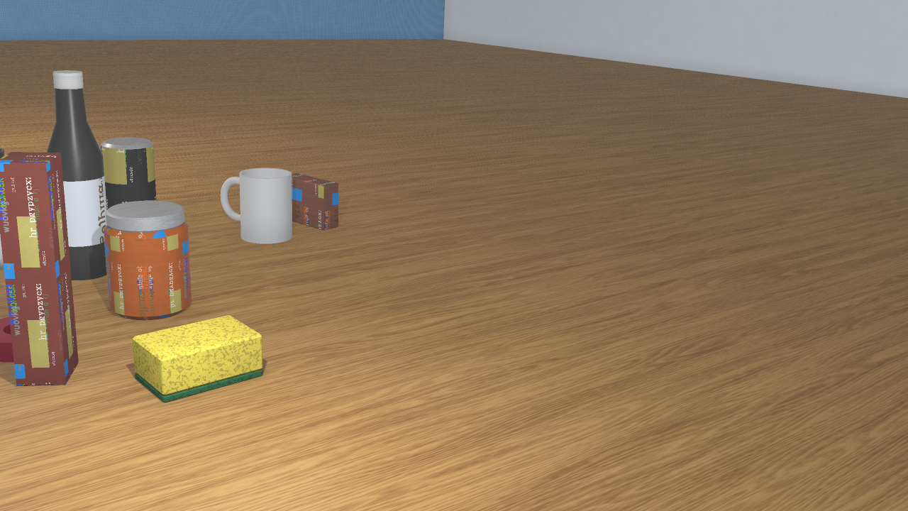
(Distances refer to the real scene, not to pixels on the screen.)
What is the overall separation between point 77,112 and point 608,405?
652 mm

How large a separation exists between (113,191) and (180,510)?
69.0 centimetres

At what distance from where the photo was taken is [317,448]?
683 mm

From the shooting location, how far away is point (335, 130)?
6.865 ft

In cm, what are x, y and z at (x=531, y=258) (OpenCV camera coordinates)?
(10.2, 0.4, 118.2)

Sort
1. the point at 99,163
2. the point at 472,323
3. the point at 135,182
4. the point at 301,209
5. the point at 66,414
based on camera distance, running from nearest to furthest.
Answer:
1. the point at 66,414
2. the point at 472,323
3. the point at 99,163
4. the point at 135,182
5. the point at 301,209

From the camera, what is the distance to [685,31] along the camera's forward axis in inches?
161.88

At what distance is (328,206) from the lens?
4.142 ft

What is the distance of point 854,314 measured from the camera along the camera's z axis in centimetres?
102.8

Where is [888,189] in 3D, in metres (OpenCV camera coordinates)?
(0.831, -0.126, 1.716)

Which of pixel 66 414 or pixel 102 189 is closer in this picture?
pixel 66 414

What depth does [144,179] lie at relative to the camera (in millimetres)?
1189

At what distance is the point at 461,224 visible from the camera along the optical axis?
1.331 metres

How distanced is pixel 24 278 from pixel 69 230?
0.284 m

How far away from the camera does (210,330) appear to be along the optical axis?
0.794 metres

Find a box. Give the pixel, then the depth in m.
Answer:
(315,201), 1.265 m

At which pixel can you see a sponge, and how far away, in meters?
(197, 358), 0.753 meters

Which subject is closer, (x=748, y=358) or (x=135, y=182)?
(x=748, y=358)

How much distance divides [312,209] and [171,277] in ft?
1.252
